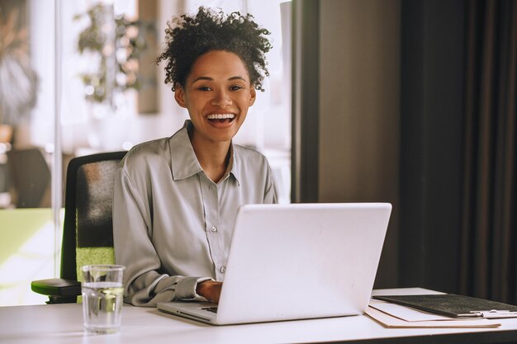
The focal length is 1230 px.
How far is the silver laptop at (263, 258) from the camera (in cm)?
208.4
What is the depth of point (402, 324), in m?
2.110
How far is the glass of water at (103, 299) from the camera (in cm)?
202.4
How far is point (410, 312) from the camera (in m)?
2.215
